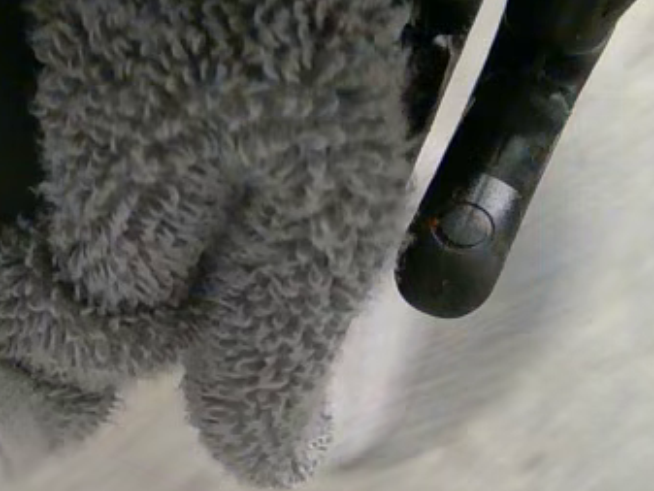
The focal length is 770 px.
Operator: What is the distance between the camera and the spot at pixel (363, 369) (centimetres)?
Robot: around 60 centimetres
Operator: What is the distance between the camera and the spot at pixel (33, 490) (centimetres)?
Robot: around 52 centimetres
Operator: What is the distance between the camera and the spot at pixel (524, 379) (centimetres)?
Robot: around 63 centimetres
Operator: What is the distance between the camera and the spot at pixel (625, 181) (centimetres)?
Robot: around 71 centimetres
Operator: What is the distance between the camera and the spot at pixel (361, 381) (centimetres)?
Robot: around 60 centimetres
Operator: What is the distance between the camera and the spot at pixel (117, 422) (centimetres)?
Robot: around 54 centimetres
